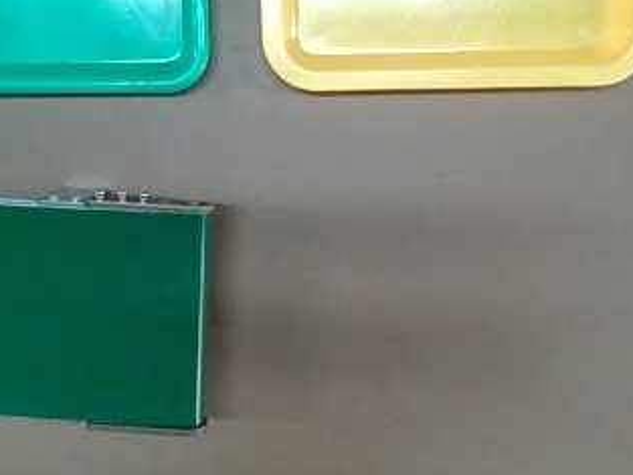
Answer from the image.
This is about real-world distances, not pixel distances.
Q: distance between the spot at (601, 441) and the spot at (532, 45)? It's about 305 mm.
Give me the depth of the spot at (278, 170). Around 568 mm.
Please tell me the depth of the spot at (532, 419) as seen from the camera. It's 605 mm away.
